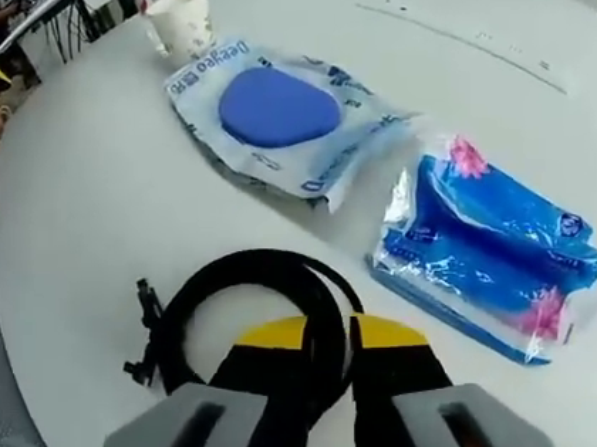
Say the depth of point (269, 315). 15.4cm
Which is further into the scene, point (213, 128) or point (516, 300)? point (213, 128)
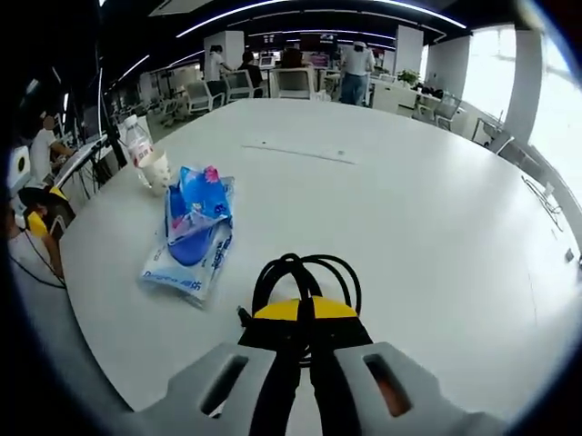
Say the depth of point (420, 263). 21.4cm
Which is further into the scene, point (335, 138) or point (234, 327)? point (335, 138)
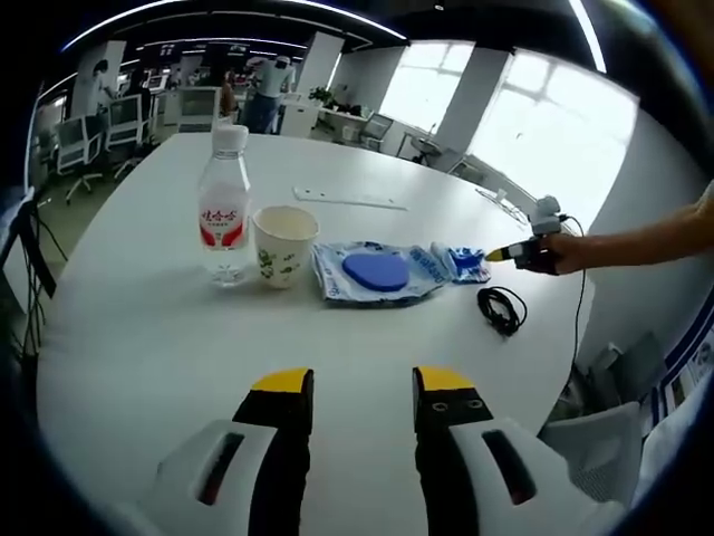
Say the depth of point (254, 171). 49.9cm
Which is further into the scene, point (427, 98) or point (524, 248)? point (427, 98)
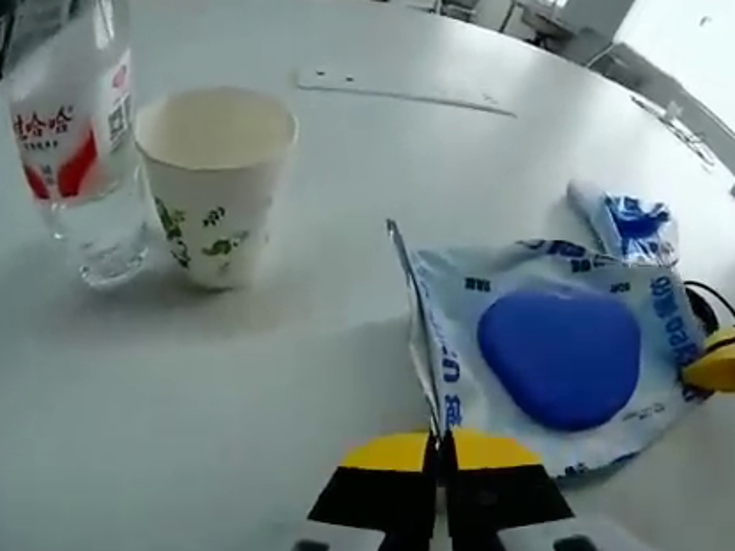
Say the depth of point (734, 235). 46.1cm
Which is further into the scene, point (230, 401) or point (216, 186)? point (230, 401)
